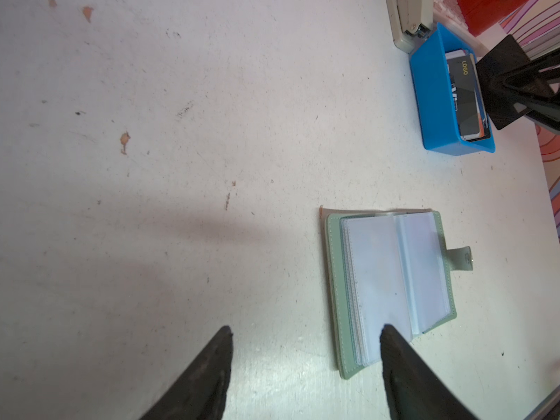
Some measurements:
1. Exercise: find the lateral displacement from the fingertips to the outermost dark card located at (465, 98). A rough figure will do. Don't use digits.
right eighteen centimetres
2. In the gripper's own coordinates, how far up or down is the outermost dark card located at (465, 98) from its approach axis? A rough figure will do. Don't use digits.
up seven centimetres
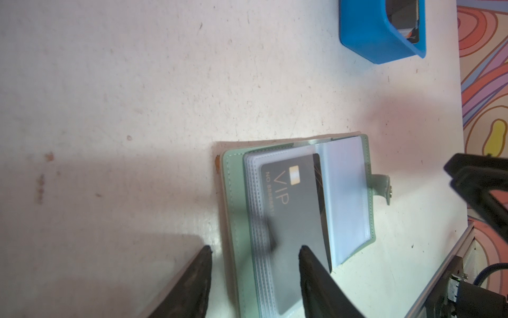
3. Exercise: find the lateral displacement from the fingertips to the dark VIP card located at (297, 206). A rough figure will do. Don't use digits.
right three centimetres
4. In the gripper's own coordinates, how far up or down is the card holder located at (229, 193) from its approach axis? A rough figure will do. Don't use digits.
up three centimetres
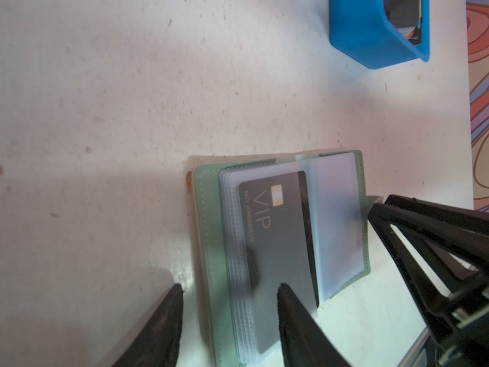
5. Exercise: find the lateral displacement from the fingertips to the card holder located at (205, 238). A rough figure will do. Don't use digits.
left one centimetre
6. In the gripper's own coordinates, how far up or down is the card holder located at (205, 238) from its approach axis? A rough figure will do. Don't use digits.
up two centimetres
